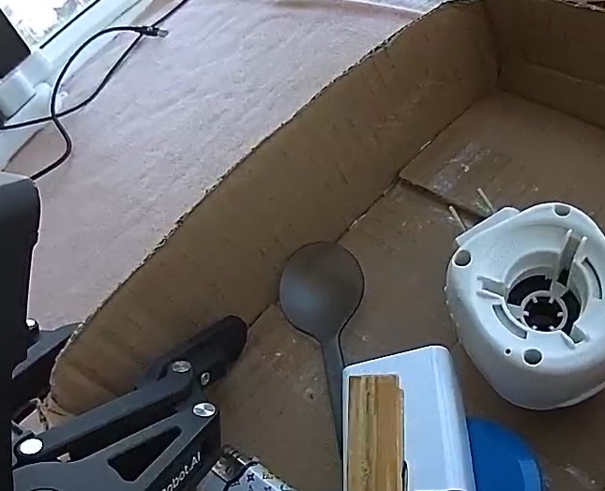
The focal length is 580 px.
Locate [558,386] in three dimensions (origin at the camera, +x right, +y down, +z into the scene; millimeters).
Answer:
(71, 37, 145)

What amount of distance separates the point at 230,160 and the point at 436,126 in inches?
4.86

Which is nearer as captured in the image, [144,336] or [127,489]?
[127,489]

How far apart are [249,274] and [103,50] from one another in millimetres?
416

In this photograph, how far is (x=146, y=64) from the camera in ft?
1.566

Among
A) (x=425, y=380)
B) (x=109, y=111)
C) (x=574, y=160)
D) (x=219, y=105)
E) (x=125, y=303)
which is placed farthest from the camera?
(x=109, y=111)

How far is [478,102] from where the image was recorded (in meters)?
0.280

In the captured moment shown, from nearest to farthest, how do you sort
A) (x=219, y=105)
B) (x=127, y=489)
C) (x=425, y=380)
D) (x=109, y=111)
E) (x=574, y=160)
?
(x=127, y=489) → (x=425, y=380) → (x=574, y=160) → (x=219, y=105) → (x=109, y=111)

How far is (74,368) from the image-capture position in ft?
0.661

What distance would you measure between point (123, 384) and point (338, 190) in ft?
0.398

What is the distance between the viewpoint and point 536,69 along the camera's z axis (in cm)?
25.9

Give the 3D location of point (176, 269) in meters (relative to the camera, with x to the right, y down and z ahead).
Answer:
(-0.048, 0.008, 0.220)

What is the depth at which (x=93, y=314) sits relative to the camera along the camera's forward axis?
203 millimetres

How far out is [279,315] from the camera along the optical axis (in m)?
0.245

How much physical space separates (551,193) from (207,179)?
0.190 metres

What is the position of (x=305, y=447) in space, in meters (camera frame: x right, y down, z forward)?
(0.000, 0.073, 0.202)

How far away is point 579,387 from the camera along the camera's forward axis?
144mm

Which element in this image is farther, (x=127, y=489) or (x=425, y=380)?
(x=425, y=380)

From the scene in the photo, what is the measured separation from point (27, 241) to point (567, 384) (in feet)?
0.457

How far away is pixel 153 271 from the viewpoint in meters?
0.214

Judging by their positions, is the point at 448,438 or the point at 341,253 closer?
the point at 448,438

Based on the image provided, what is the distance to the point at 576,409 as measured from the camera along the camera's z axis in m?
0.173

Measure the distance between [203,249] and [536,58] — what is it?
0.178 metres
